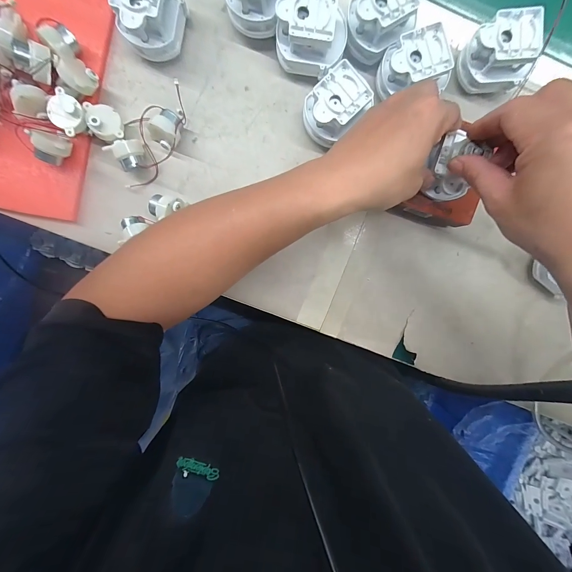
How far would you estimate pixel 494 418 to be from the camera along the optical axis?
1.883ft

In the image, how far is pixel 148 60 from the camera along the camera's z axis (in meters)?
0.288

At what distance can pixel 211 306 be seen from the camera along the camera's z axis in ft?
1.502

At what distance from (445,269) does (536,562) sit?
0.250 metres

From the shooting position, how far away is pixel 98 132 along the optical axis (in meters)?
0.271

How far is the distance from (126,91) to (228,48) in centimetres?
12.1

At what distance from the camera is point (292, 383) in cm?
27.1

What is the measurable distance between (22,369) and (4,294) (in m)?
0.613

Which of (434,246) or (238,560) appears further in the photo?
(434,246)

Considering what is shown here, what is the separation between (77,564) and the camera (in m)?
0.121

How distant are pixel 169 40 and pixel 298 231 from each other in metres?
0.246

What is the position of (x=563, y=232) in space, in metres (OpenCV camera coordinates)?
(0.175, -0.034, 0.170)

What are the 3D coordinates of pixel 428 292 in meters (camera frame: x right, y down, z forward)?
(0.173, 0.008, 0.326)

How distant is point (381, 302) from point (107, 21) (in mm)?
426

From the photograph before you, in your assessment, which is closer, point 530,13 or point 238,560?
point 238,560

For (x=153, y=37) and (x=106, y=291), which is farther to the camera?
(x=153, y=37)

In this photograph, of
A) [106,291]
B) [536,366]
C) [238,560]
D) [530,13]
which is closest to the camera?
[238,560]

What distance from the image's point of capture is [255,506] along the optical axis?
0.544 ft

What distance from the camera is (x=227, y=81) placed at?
0.967 ft

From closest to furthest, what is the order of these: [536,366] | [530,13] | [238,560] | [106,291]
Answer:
[238,560] → [106,291] → [530,13] → [536,366]

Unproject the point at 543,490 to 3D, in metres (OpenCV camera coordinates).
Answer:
(0.631, 0.503, 0.661)

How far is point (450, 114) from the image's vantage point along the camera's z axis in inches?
7.81

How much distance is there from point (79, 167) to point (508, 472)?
0.867 meters
